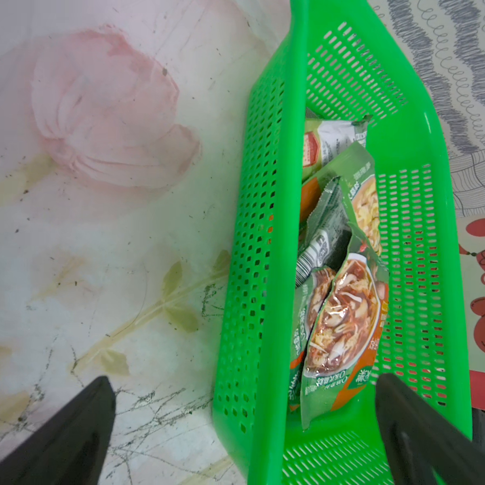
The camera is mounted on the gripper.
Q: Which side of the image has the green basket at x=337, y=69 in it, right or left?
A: Right
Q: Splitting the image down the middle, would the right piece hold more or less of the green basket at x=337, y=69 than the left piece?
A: More
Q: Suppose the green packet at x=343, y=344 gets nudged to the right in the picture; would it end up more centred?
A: No
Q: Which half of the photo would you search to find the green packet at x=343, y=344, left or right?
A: Right
